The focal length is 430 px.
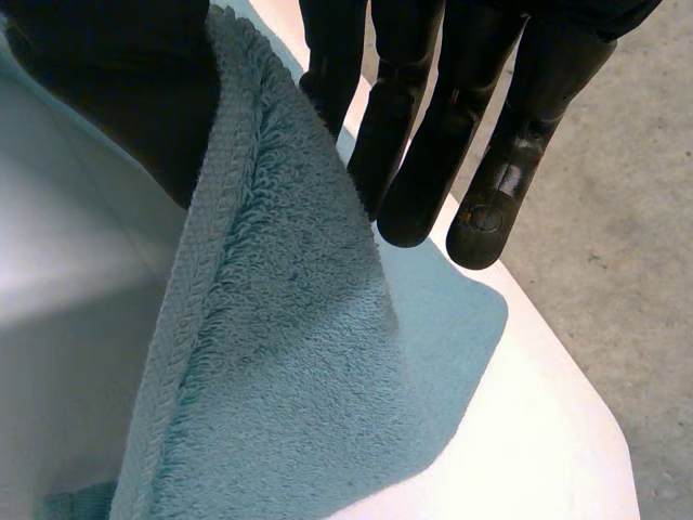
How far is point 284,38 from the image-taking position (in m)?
0.53

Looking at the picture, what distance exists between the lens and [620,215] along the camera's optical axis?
565 mm

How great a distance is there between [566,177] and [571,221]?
0.06 metres

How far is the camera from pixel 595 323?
609mm

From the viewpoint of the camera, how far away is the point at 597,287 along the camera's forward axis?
59.7 cm

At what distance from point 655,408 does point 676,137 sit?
371 mm

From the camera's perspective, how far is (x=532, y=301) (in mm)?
643

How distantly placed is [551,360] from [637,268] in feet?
0.57

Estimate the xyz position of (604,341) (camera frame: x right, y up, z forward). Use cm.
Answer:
(37.7, -12.3, 60.8)

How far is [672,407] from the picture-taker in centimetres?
58.4

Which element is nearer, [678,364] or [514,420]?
[514,420]

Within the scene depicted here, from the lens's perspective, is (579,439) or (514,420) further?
(579,439)

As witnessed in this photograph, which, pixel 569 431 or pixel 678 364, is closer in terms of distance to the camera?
pixel 569 431

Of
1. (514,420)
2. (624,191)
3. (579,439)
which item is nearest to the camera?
(514,420)

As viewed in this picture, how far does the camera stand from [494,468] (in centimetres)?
30.6

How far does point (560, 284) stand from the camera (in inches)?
24.42

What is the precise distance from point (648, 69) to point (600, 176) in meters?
0.13

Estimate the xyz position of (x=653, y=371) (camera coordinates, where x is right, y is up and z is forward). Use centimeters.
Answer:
(43.1, -15.9, 58.6)

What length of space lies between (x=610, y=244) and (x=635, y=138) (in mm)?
140

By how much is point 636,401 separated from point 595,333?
0.11 m

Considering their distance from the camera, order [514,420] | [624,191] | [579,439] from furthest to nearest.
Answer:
[624,191]
[579,439]
[514,420]

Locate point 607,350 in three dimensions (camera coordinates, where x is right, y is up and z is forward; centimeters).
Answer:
(38.1, -13.5, 60.8)

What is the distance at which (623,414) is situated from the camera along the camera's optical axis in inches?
24.25
